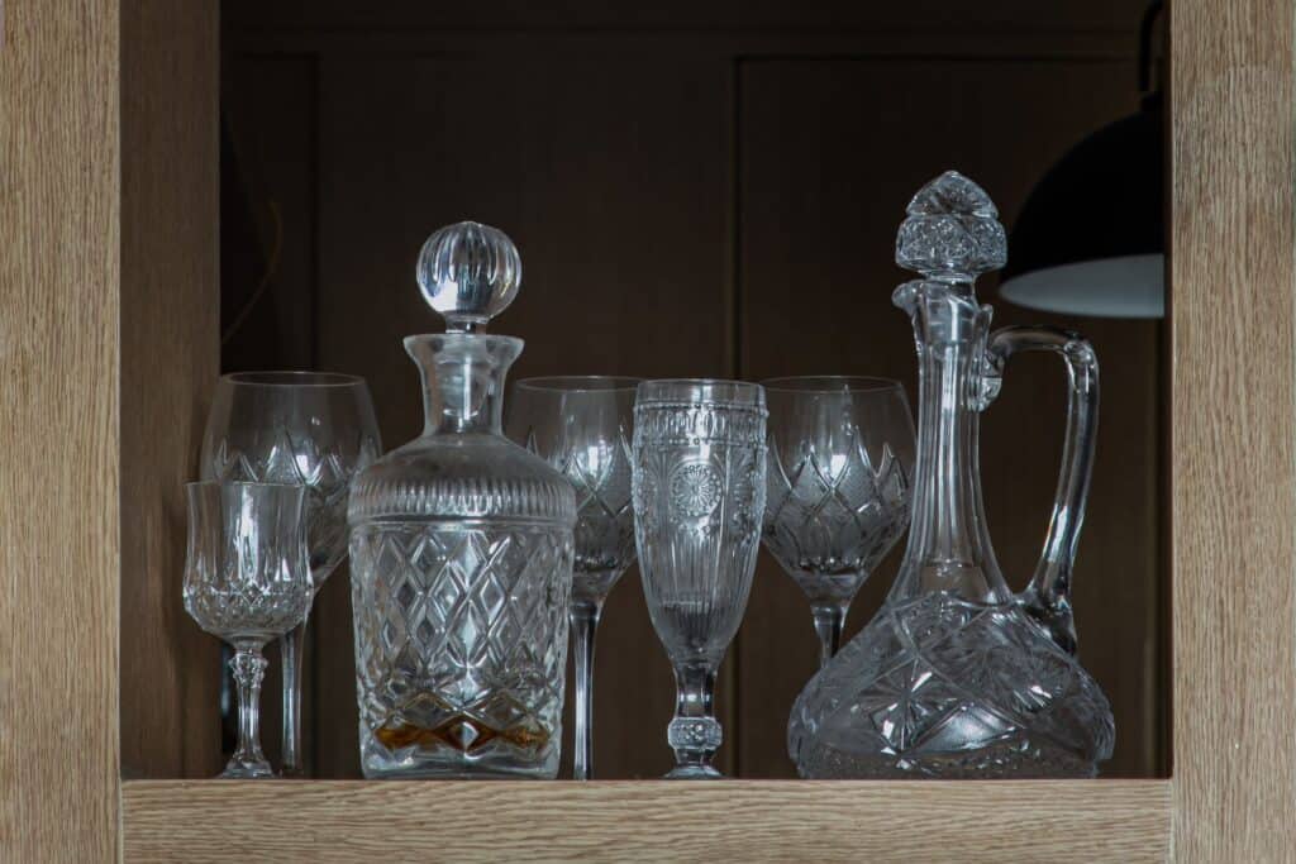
the decanter glass stopper at <952, 232> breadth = 0.2 ft
the champagne flute at <699, 539> - width = 0.2 ft
larger physical object the champagne flute at <699, 539> or the crystal decanter at <949, 581> = the crystal decanter
